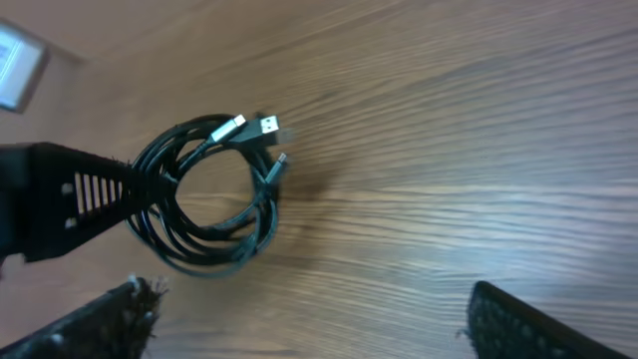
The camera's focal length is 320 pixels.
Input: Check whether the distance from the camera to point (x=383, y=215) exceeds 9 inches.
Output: Yes
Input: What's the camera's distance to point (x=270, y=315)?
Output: Point (x=270, y=315) sits about 34.6 centimetres away.
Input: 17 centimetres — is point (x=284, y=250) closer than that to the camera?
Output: No
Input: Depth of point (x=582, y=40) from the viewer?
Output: Its depth is about 25.9 centimetres.
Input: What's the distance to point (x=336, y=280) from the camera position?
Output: 31.7 centimetres, roughly.
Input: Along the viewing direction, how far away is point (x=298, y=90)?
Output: About 41.3 centimetres from the camera.
